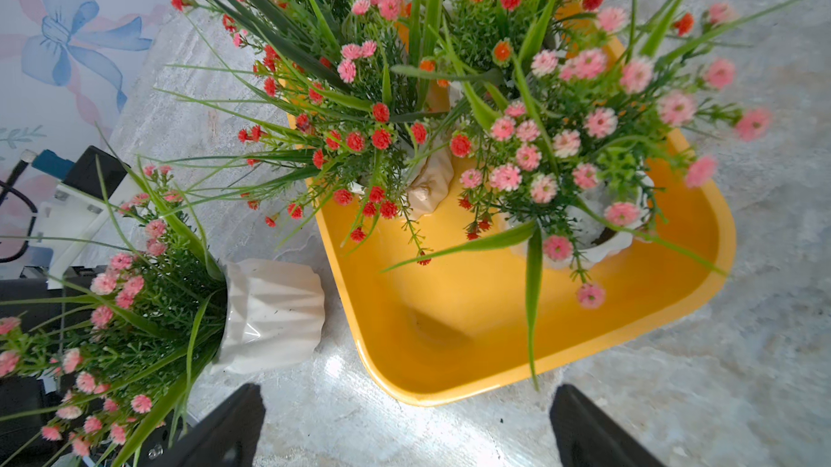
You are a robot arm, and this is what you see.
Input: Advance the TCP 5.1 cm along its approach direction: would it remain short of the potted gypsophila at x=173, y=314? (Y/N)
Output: Y
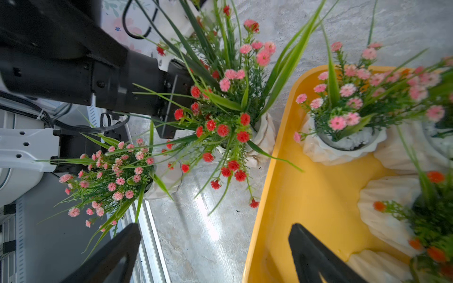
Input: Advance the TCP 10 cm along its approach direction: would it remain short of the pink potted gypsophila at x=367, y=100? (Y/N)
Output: N
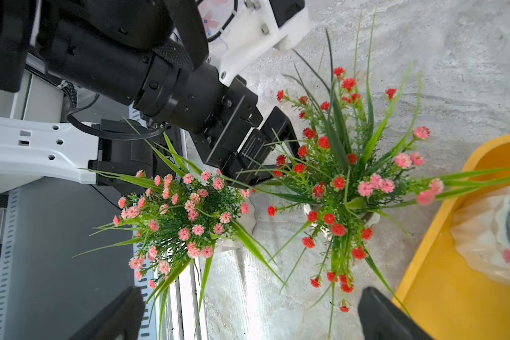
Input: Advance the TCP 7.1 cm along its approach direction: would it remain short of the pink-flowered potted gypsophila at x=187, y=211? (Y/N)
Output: Y
